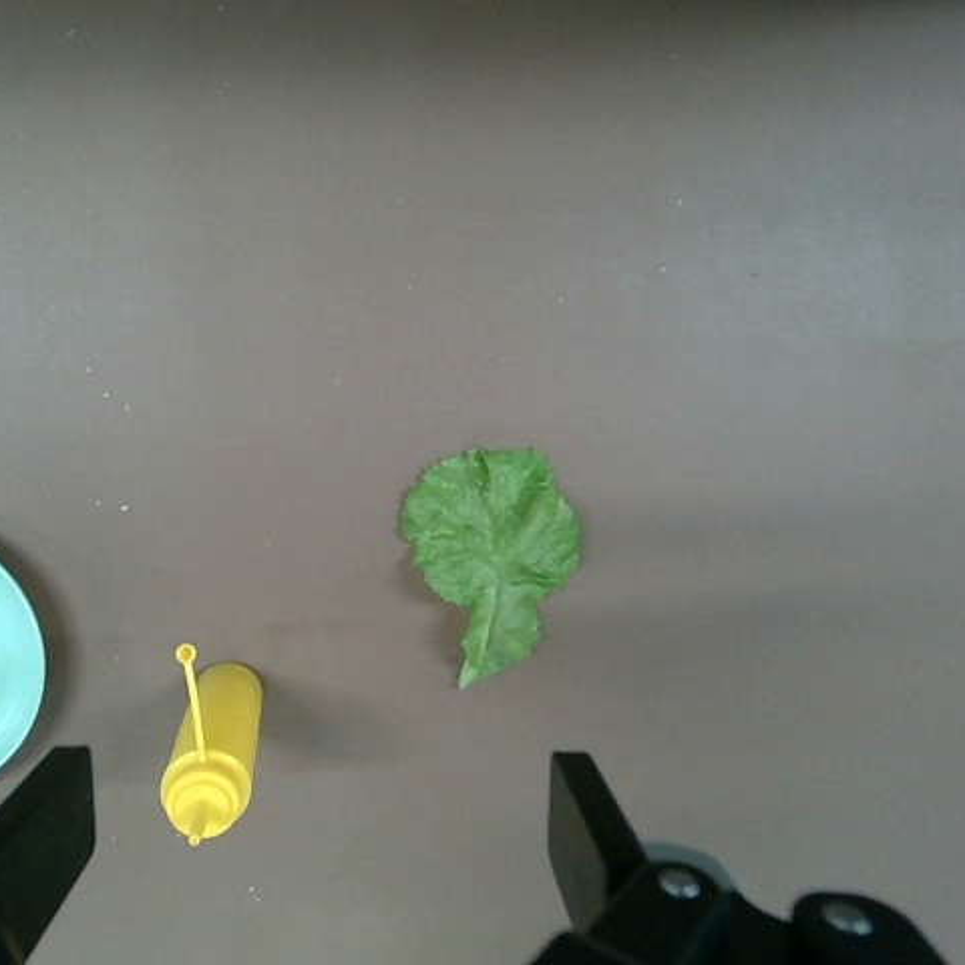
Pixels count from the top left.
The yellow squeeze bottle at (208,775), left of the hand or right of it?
Left.
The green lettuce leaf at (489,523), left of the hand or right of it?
Right.
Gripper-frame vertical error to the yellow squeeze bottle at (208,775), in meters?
0.116 meters down.
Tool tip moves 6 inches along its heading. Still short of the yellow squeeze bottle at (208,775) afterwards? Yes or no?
Yes.
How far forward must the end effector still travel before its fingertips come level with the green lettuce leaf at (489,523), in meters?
0.372 meters.
